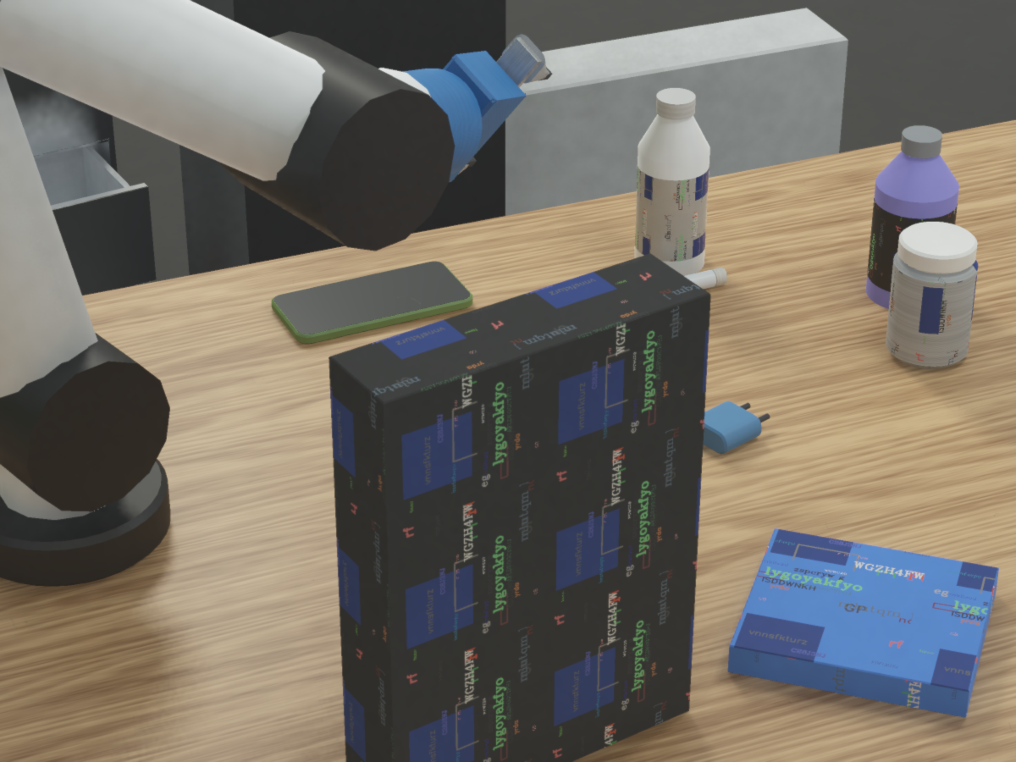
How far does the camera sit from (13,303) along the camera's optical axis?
1.467 m

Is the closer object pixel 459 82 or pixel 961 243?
pixel 459 82

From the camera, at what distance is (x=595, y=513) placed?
1.332 metres

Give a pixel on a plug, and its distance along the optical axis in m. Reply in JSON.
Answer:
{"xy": [731, 426], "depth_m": 1.695}

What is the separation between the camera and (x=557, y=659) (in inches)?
53.88

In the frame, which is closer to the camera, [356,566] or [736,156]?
[356,566]

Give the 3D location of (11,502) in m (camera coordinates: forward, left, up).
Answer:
(1.572, 0.322, -0.079)

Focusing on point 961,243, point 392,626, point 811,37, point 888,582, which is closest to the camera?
point 392,626

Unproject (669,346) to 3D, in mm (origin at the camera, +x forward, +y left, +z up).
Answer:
(1306, -87, 18)

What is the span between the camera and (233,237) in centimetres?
299.9

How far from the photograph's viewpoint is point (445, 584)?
4.237ft

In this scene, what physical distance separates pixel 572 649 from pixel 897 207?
0.594 meters

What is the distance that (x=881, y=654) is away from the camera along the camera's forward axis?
1470 millimetres

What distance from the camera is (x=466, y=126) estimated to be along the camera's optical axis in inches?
63.13

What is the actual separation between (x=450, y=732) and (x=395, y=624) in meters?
0.095

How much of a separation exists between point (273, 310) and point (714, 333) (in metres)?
0.339

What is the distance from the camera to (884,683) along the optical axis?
1456 millimetres

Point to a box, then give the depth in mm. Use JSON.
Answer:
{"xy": [865, 622], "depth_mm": 1497}

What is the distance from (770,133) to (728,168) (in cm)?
7.8
